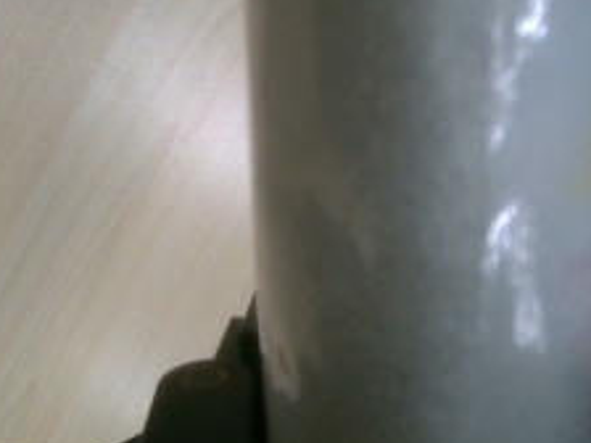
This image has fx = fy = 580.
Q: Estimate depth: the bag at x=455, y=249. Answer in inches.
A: 2.3
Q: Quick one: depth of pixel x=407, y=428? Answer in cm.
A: 6.3
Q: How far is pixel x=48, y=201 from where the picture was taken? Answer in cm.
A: 24.2
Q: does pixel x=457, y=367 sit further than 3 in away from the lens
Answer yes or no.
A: no
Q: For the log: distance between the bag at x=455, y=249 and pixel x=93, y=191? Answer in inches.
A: 9.0
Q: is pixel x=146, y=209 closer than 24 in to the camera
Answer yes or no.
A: yes
